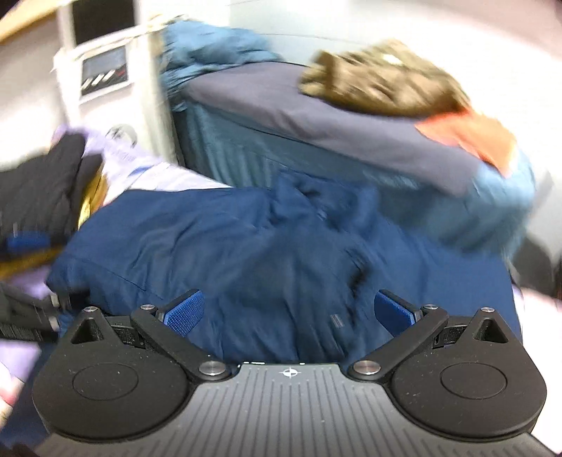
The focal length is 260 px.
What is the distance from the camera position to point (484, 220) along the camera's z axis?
53.2 centimetres

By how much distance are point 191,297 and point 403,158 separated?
0.604 meters

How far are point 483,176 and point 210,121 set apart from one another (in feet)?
3.780

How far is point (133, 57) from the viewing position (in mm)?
677

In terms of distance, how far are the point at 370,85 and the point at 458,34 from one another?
63.7 centimetres

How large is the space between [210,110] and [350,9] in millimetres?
958

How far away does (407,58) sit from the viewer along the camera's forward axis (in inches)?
29.10

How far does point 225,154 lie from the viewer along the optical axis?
1.210 m

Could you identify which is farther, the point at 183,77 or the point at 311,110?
the point at 183,77

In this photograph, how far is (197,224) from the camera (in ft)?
0.993

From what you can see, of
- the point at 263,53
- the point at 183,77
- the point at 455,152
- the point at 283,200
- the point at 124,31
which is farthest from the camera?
the point at 263,53

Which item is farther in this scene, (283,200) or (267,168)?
(267,168)

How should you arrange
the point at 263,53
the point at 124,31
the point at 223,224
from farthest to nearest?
the point at 263,53, the point at 124,31, the point at 223,224

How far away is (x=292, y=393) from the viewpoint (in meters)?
0.049

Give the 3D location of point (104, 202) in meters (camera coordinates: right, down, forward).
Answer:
(-0.363, -0.055, 0.426)

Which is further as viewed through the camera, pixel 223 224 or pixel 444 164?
pixel 444 164

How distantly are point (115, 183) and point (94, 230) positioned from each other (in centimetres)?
24.5

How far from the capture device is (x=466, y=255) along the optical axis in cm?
28.6

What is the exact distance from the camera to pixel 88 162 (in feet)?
1.168

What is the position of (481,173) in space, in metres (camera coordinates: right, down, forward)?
(0.445, -0.132, 0.481)

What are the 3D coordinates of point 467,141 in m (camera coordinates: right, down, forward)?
(0.457, -0.227, 0.534)

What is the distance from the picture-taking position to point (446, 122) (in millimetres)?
606

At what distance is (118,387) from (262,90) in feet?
3.660
